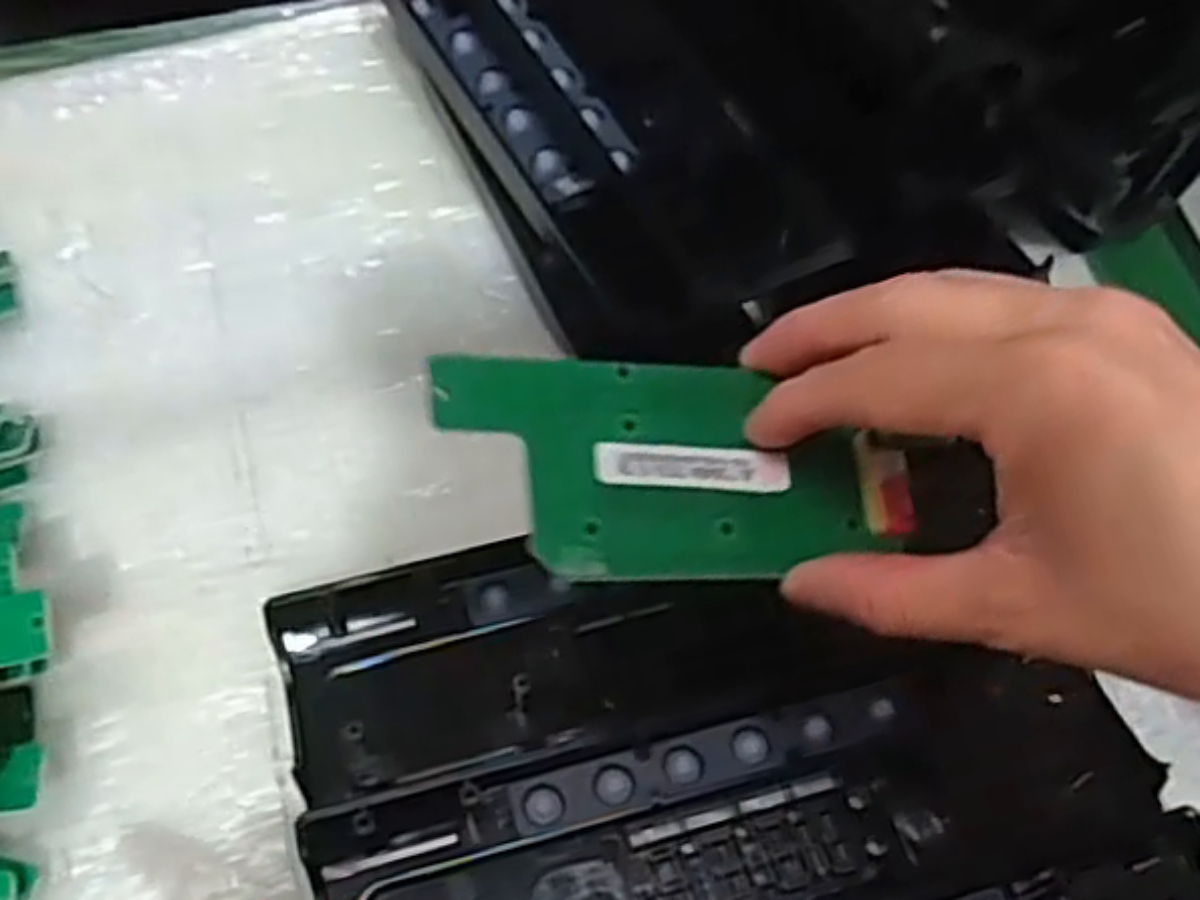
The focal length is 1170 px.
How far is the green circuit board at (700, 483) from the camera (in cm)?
28.1
